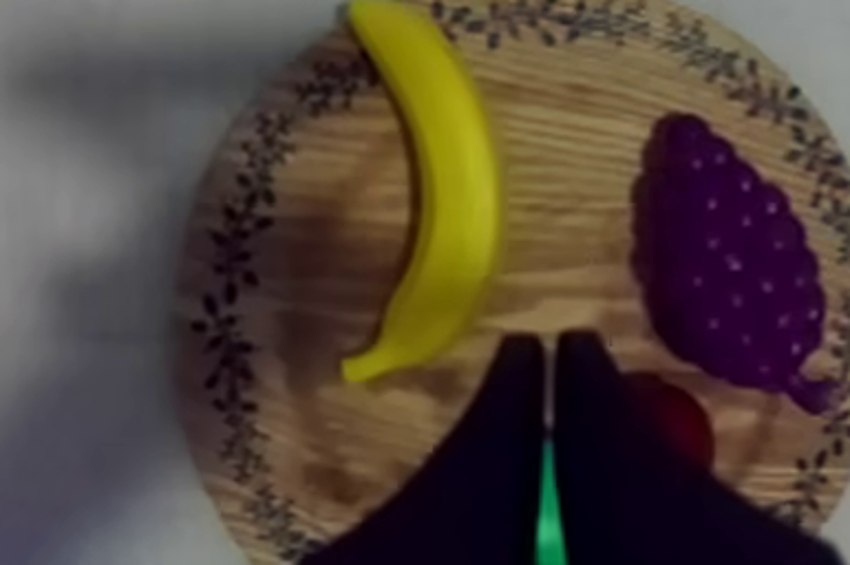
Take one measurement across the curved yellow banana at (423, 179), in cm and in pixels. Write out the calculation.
Actual span ≈ 14.1 cm
Endpoints: (421, 361), (426, 17)
Span in the image = √((426 − 421)² + (361 − 17)²) = 344 px
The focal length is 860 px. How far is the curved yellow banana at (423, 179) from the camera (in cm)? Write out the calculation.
Depth = focal length × actual span / span in the image = 860 × 14.1 / 344 = 35.2 cm
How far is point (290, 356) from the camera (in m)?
0.353
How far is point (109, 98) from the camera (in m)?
0.351
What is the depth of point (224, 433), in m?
0.342
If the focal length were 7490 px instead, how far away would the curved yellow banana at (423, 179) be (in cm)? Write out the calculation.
Depth = focal length × actual span / span in the image = 7490 × 14.1 / 344 = 307.0 cm
